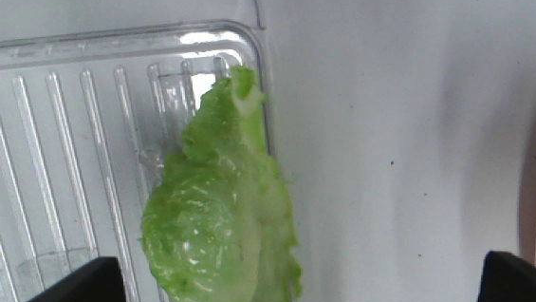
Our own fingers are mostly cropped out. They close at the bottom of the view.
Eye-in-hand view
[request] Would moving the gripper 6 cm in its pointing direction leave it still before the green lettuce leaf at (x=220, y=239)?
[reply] no
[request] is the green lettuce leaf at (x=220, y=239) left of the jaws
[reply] yes
